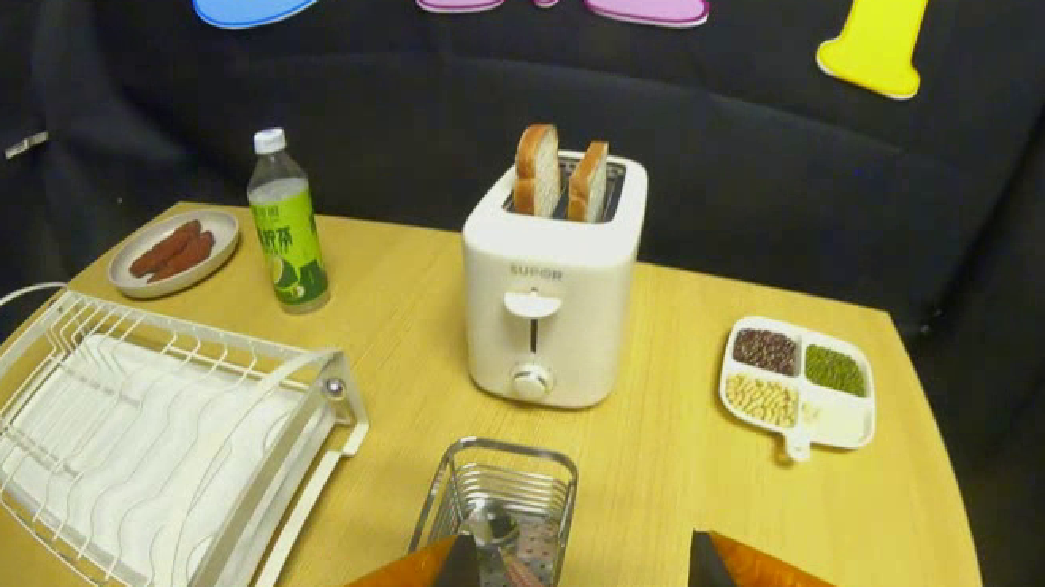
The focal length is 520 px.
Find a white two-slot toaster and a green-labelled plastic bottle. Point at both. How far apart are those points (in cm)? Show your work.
White two-slot toaster: pixel (547, 260), depth ≈ 32.2 cm
Green-labelled plastic bottle: pixel (279, 186), depth ≈ 37.8 cm
Gap across the image ≈ 26.4 cm
Depth gap = 37.8 − 32.2 = 5.6 cm
Distance = √(gap across the image² + depth gap²) = √(26.4² + 5.6²) = 27.0 cm
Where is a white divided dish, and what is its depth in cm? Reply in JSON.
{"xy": [814, 416], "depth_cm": 40.1}
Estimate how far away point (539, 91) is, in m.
0.560
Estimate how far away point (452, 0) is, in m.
0.473
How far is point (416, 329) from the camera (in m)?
0.468
